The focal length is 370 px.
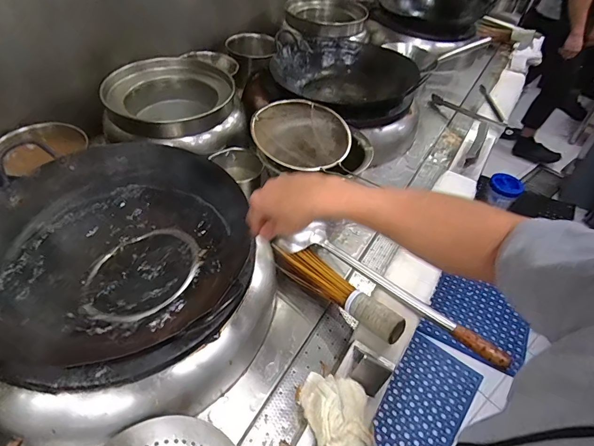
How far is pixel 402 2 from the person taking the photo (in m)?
1.65

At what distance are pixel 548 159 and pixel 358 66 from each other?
1.92 metres

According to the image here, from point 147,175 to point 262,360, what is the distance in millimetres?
430

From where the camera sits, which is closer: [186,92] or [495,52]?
[186,92]

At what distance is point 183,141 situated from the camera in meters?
0.92

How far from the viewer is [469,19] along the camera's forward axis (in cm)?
161.4

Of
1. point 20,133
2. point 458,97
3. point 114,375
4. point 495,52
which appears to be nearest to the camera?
point 114,375

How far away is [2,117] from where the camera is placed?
92.6 cm

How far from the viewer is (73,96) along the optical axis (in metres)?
1.04

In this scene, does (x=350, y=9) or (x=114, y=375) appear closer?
(x=114, y=375)

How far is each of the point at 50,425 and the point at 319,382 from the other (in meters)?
0.37

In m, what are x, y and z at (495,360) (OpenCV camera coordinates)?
(0.333, 0.230, 0.628)

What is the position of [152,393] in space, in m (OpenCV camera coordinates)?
(-0.205, 0.241, 0.530)

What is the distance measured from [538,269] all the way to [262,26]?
1.63 m

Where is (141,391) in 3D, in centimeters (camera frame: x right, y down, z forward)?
(-22.1, 24.0, 53.2)

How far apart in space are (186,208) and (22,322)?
1.049 feet

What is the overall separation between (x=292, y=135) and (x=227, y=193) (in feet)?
0.94

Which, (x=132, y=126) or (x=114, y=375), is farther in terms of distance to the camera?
(x=132, y=126)

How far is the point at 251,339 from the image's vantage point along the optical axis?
696mm

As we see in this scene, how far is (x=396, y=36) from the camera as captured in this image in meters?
1.50

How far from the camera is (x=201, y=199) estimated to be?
750 mm

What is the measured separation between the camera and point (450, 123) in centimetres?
124.9

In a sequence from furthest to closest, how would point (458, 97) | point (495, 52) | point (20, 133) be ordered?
point (495, 52), point (458, 97), point (20, 133)
